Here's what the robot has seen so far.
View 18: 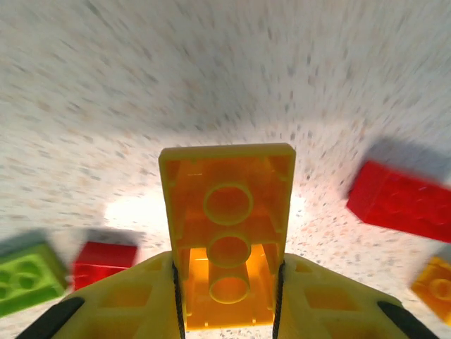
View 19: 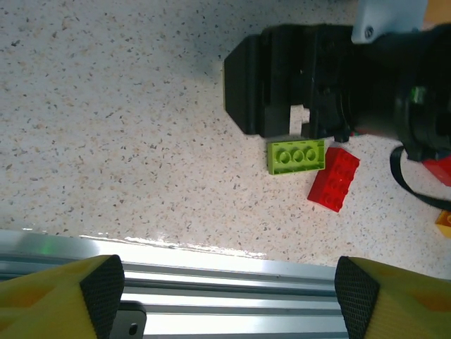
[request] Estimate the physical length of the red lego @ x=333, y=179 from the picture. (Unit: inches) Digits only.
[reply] 2.5
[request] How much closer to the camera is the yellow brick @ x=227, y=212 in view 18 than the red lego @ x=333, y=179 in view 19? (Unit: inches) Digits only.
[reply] 8.5
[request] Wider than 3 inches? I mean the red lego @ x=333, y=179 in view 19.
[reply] nope
